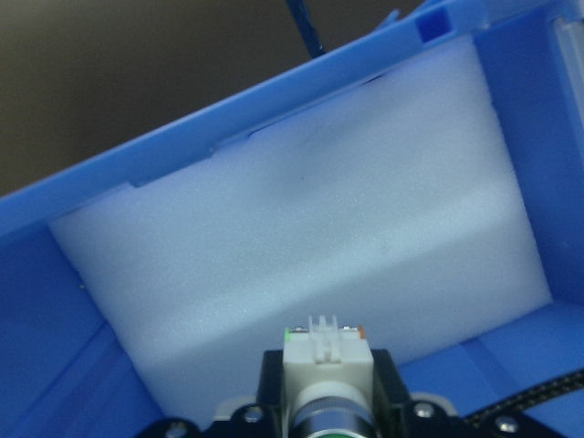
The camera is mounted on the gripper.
The image puts the point at [268, 104] at a depth of 127 mm.
The depth of the point at [460, 108] is 249 mm.
The 3D distance between the point at [203, 140] and the point at [533, 360] comes to 222 mm.
Measured point to point, the point at [268, 104] and the point at [196, 313] are 183 mm apart.
The camera's distance to the point at [196, 313] comes out to 273 mm.
